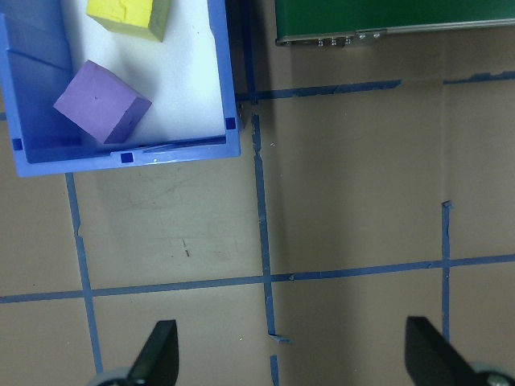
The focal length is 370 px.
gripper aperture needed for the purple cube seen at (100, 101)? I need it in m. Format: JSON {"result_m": 0.079}
